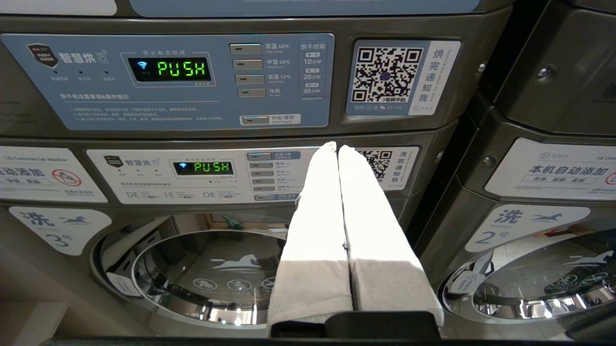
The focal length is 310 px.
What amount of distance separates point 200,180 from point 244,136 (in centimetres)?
9.8

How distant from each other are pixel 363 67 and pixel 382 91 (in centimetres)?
3.7

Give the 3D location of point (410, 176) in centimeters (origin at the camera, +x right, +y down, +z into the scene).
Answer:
(13.8, 0.0, 43.6)

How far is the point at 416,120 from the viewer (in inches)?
14.17

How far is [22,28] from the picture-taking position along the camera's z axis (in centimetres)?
25.9

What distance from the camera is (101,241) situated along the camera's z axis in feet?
1.84

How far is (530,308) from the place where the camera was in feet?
2.71

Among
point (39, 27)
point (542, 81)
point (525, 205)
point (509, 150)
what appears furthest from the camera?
point (525, 205)

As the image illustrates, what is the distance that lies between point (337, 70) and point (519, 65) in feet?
0.71

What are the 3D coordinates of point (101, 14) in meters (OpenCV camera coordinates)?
(-0.164, -0.128, 0.249)

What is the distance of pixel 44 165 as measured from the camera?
385 millimetres

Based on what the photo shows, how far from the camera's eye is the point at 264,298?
2.428 feet

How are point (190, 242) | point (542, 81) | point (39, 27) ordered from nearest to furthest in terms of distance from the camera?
point (39, 27)
point (542, 81)
point (190, 242)

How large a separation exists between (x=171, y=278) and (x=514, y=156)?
2.213 ft

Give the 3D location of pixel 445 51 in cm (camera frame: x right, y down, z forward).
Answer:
(12.8, -11.8, 29.7)

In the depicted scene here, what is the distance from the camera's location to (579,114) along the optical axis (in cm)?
35.2

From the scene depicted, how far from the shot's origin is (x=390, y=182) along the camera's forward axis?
44.4cm

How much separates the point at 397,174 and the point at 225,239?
12.89 inches

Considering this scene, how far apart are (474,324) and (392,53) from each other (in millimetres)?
883

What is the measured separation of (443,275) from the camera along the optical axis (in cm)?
67.5

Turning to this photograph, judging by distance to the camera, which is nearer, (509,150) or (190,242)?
(509,150)

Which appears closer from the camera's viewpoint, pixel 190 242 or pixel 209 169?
pixel 209 169

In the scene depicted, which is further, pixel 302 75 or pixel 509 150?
pixel 509 150
